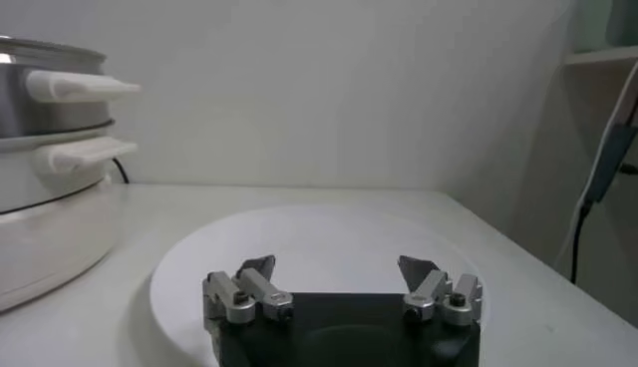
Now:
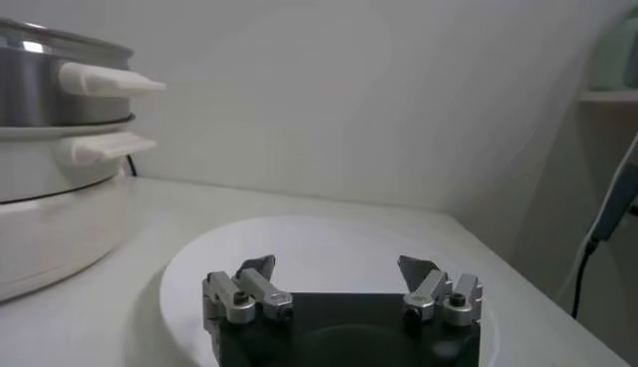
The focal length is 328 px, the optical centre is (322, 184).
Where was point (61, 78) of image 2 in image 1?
[29, 86]
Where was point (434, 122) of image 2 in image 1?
[420, 100]
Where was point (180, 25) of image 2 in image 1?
[155, 25]
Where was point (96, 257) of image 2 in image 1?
[89, 264]
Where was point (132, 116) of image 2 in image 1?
[111, 120]
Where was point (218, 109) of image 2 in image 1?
[202, 107]
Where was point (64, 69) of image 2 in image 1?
[31, 77]
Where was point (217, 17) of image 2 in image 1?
[191, 14]
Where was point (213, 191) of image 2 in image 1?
[206, 190]
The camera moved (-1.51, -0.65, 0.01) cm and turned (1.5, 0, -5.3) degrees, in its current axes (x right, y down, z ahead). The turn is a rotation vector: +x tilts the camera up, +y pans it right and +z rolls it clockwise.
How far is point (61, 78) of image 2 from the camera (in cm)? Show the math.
In image 1: (29, 86)
Lens distortion: small
Corrected for the turn = (29, 86) rotated by (-1.5, 0, 5.3) degrees = (41, 69)
Disparity in x = 41 - 61 = -20 px
Pixels from centre = 41 - 322 = -281 px
Depth = (focal length * move right - pixels from centre * move ahead) / disparity = (328 * (-1.51) - (-281) * 0.01) / (-20) = (-495.28 - (-2.81)) / (-20) = -492.47 / (-20) = 24.6 cm
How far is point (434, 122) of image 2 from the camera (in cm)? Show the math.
In image 1: (420, 100)
Lens distortion: small
Corrected for the turn = (420, 100) rotated by (-1.5, 0, 5.3) degrees = (426, 118)
Disparity in x = 426 - 434 = -8 px, too small to triangulate
Depth by eye ≈ 63.3 cm
